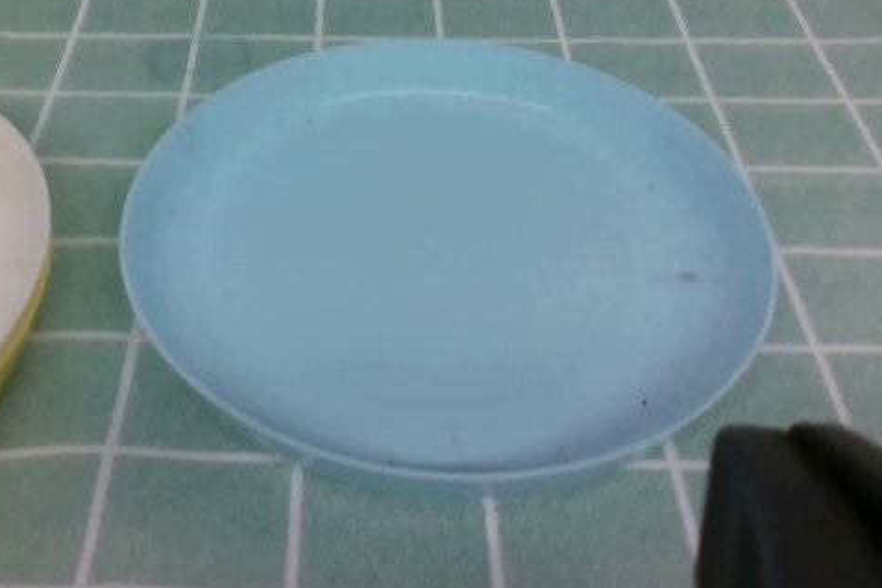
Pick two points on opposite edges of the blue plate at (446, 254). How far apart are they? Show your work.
True span ~ 18.7 cm
Opposite edges: (120, 226), (774, 296)
Span in pixels = sqrt((774 - 120)**2 + (296 - 226)**2) = 658 px
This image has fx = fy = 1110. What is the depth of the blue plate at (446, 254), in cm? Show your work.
Distance from the camera = focal length * true span / span in pixels = 1110 * 18.7 / 658 = 31.5 cm
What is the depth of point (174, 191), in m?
0.353
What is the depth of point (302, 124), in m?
0.387
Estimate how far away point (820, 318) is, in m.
0.328
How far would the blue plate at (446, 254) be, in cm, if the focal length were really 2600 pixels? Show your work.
Distance from the camera = focal length * true span / span in pixels = 2600 * 18.7 / 658 = 73.9 cm
